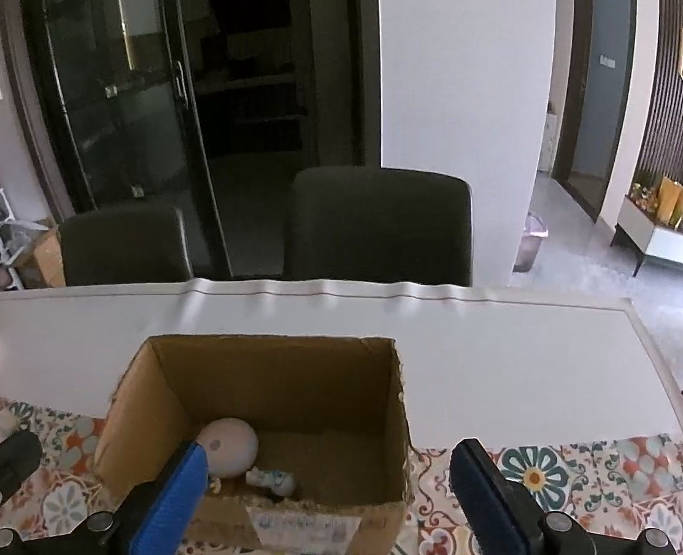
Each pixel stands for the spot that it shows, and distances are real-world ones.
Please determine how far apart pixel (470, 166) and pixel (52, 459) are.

My estimate is 145.3 cm.

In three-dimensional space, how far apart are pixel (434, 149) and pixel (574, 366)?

101.4 cm or so.

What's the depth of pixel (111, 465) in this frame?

Somewhere near 23.0 cm.

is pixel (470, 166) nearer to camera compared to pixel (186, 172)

Yep

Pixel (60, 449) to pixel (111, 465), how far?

approx 25.7 cm

